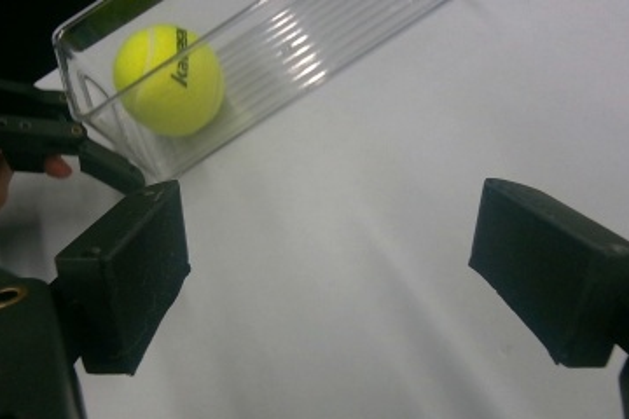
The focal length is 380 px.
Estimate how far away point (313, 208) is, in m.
0.21
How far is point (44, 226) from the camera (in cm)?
27.8
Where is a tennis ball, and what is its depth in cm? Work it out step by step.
Location: (173, 102)
Endpoints: (168, 25), (168, 135)
Size in pixels = 135 - 25 = 110 px
Actual size ≈ 6.5 cm
Distance = focal length · actual size / size in pixels = 380 · 6.5 / 110 = 22.5 cm
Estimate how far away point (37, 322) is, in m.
0.06
